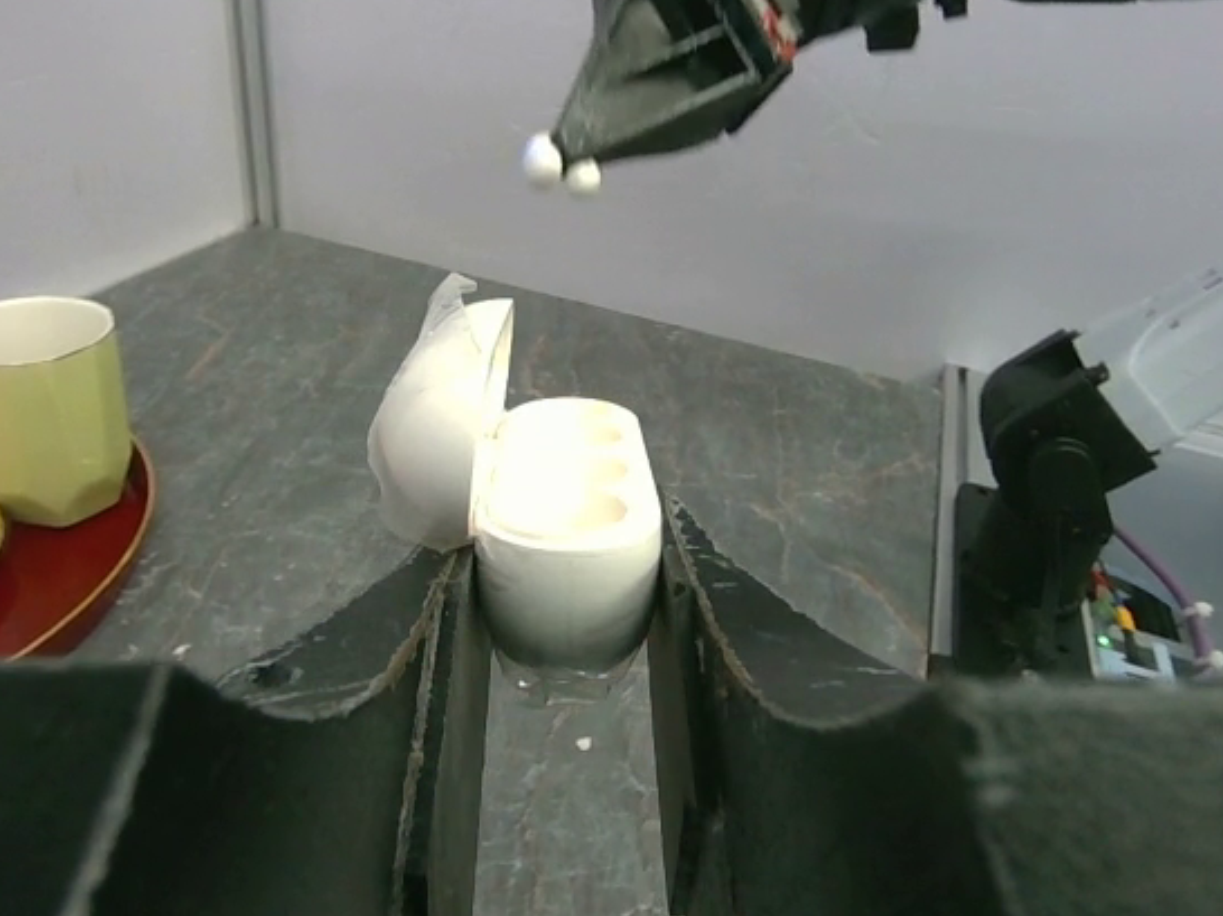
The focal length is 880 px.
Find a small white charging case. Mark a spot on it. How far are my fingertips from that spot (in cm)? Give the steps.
Where the fingertips would meet: pixel (574, 509), depth ≈ 14.9 cm
Small white charging case: pixel (543, 484), depth ≈ 11.7 cm
Forward = object depth - fingertip depth = 11.7 - 14.9 = -3.2 cm
Right of the fingertips ≈ -0.4 cm
Down from the fingertips ≈ -0.7 cm
Distance = √(forward² + right² + down²) = √((-3.2)² + (-0.4)² + (-0.7)²) = 3.3 cm
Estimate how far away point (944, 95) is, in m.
0.687
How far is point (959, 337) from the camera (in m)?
0.765
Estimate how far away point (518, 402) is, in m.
0.667
